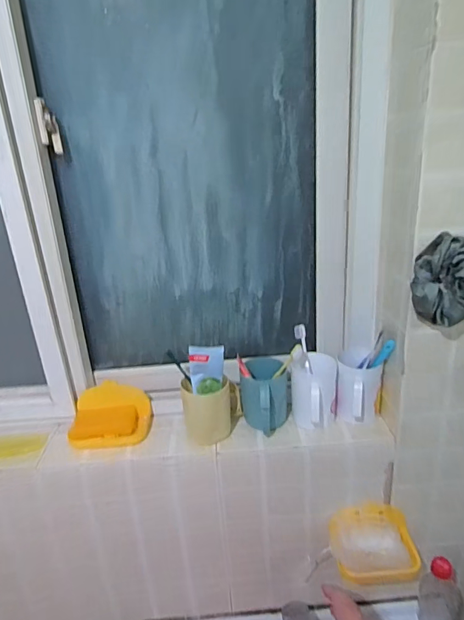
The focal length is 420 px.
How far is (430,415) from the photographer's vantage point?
68.5 cm

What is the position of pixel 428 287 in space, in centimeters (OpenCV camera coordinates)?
(25.9, -3.0, 55.9)

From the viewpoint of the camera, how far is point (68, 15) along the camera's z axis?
0.618 metres

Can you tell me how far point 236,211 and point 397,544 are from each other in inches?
24.69

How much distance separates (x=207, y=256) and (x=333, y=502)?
0.486 metres

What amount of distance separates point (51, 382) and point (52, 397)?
3.2 centimetres

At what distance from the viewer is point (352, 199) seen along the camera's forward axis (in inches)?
27.67

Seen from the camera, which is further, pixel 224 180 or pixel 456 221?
pixel 224 180

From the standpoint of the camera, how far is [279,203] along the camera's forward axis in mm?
737

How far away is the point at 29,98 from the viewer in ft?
2.031

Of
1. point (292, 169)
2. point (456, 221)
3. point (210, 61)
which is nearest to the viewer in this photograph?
point (456, 221)

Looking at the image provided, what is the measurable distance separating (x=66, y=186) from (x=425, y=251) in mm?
575

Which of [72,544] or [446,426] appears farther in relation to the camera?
[72,544]

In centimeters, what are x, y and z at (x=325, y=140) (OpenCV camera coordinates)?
(15.5, -27.9, 69.7)

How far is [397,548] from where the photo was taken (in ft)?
2.328

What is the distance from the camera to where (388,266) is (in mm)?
664

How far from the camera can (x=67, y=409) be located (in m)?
0.783

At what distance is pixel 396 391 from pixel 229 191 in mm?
430

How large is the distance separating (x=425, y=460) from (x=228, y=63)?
0.721 metres

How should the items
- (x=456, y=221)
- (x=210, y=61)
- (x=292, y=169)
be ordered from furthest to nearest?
(x=292, y=169) → (x=210, y=61) → (x=456, y=221)

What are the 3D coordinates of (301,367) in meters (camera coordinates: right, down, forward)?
(0.123, 0.102, 0.755)

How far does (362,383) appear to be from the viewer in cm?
70.0

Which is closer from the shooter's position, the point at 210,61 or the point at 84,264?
the point at 210,61
